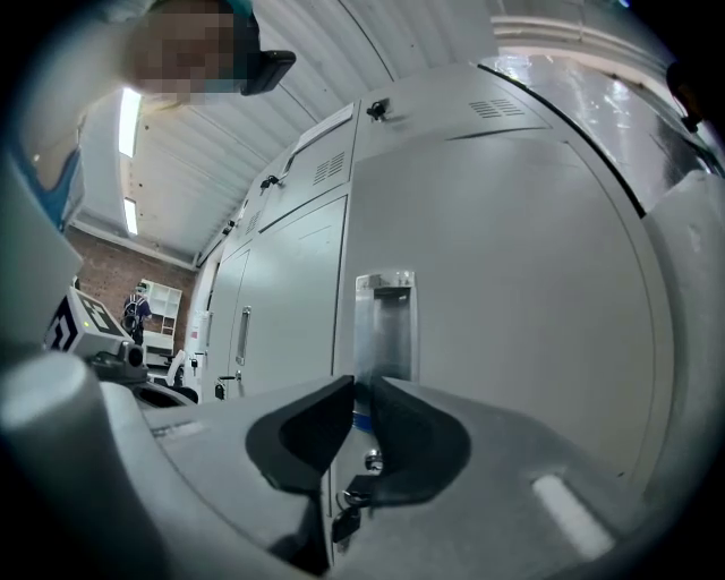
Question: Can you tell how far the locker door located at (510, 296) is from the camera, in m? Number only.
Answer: 0.100

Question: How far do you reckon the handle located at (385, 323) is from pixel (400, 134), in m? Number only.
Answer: 0.278

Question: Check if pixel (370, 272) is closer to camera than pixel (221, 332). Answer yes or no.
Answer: yes

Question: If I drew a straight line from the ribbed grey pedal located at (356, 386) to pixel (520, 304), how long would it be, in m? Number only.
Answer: not found

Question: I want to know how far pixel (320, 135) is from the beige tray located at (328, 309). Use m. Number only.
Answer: beige tray not visible

